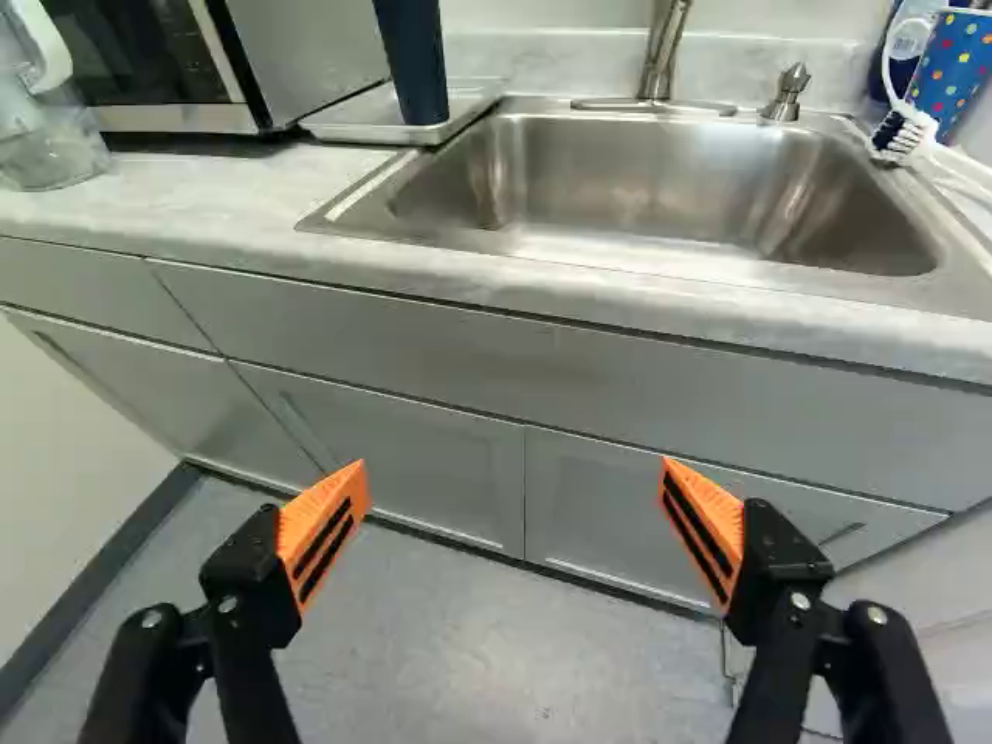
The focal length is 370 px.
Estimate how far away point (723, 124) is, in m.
0.558
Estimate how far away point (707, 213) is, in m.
0.641
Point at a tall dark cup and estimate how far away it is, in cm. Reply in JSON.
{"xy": [408, 22], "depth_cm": 46.7}
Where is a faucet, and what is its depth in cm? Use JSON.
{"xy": [656, 104], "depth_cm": 58.3}
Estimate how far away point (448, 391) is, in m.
0.444
